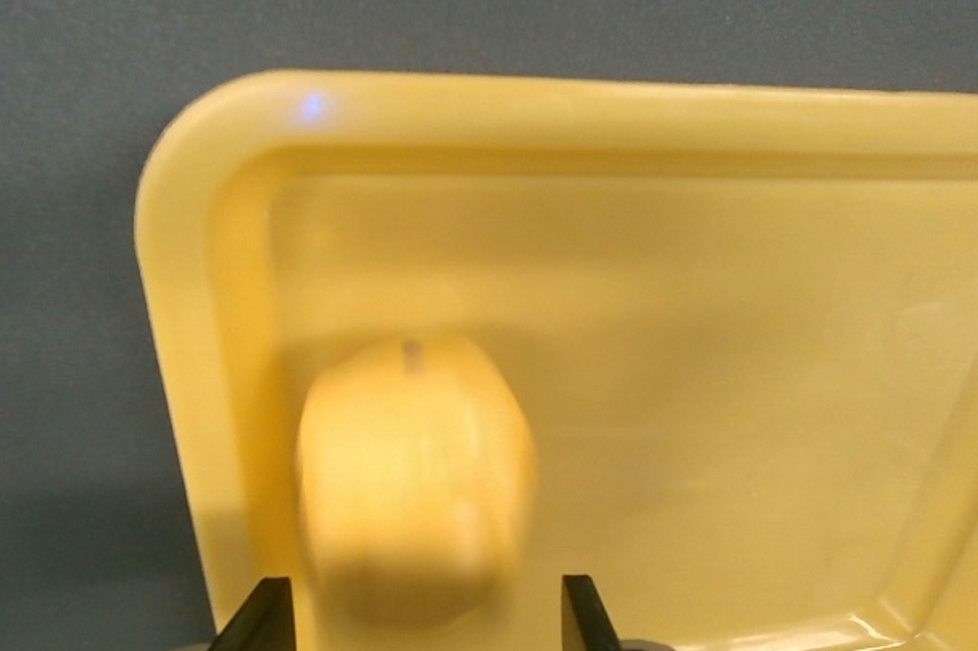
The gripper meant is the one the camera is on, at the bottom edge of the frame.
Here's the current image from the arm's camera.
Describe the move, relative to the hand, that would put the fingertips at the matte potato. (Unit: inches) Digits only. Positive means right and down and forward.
[-0.1, -1.7, -0.2]
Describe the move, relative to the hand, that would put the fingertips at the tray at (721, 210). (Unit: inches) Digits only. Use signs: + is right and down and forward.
[3.3, -4.5, 1.0]
